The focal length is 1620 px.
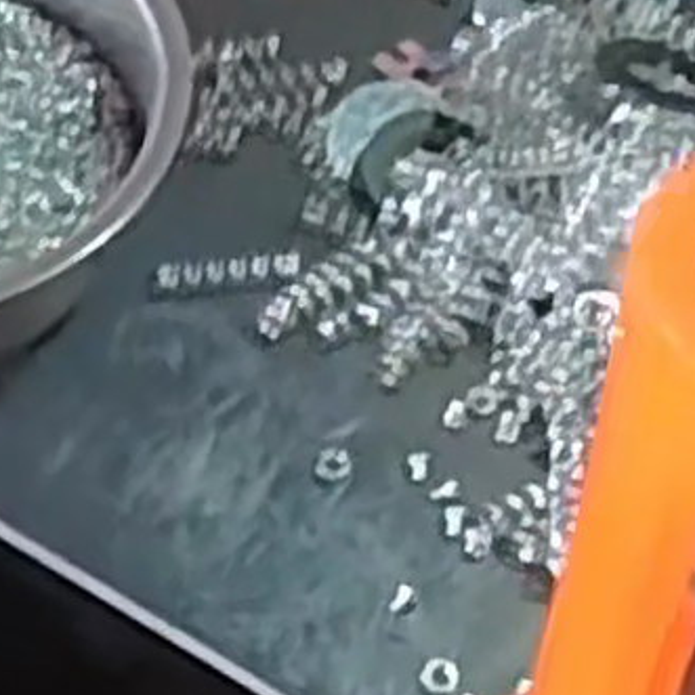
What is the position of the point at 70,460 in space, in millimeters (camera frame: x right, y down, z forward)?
(-87, 36, 502)

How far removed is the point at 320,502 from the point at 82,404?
8.3cm

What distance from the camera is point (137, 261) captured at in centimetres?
54.5

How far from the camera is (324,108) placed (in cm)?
58.6

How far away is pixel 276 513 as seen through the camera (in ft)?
1.63

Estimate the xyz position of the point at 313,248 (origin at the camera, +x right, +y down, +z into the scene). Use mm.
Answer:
(-12, -33, 548)

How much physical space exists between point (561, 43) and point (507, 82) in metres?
0.02

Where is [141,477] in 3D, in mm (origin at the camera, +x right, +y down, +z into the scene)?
(-64, 41, 503)

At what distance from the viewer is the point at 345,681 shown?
468 millimetres

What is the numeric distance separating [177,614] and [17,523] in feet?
0.18

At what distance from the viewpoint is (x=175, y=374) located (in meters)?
0.52

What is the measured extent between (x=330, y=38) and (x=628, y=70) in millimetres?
114

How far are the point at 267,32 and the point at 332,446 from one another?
0.18 metres

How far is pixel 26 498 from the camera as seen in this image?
19.39 inches

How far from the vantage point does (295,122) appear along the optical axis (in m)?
0.58

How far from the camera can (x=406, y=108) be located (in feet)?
1.92

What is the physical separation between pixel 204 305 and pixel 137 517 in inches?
3.20

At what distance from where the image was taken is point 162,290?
1.766 ft
